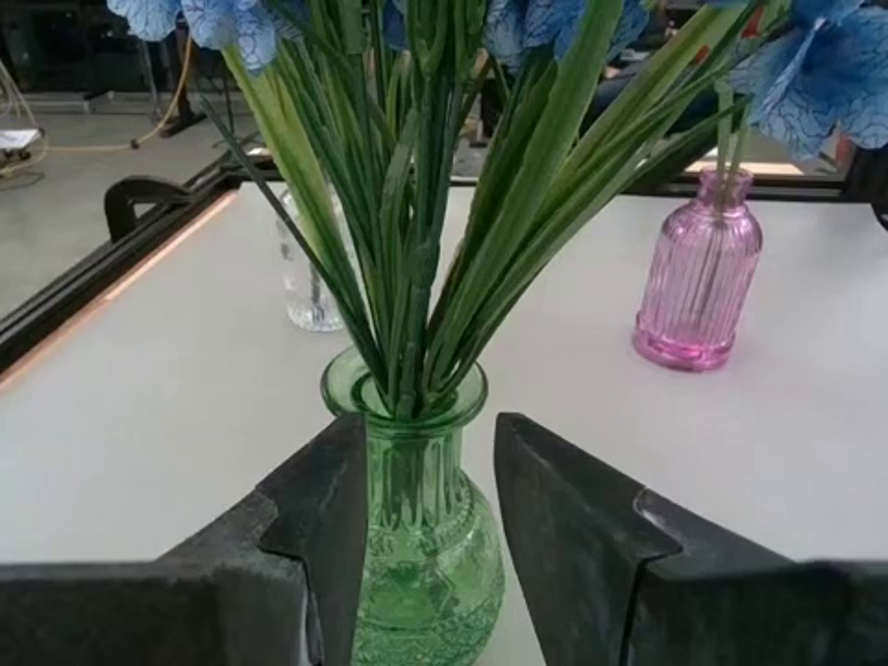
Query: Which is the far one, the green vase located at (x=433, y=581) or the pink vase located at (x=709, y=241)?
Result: the pink vase
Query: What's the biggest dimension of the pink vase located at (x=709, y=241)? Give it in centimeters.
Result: approx. 12.1 cm
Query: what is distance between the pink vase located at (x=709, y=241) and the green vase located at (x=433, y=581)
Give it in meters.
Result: approx. 0.304 m
